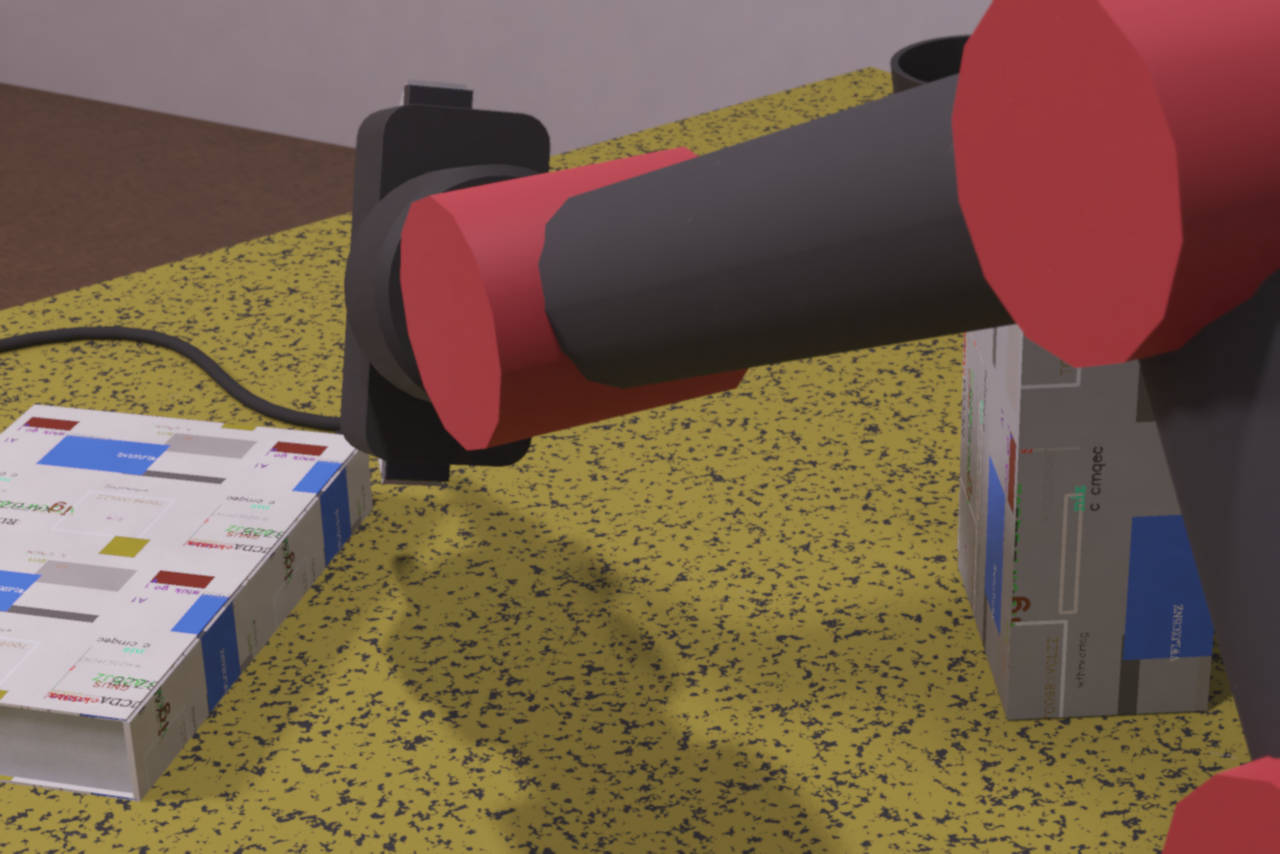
Operator: If you stretched a string from the spot at (x=1072, y=206) straight to the book @ (x=149, y=579), how long would it be?
Options: 95.1 cm | 45.9 cm
Robot: 45.9 cm
Operator: So how far away from us is the book @ (x=149, y=579) in this picture?
Options: 78.3 cm | 51.1 cm
Robot: 78.3 cm
Operator: Of the spot at (x=220, y=207) and the spot at (x=236, y=615), which lies nearer to the camera?
Options: the spot at (x=220, y=207) | the spot at (x=236, y=615)
Robot: the spot at (x=236, y=615)
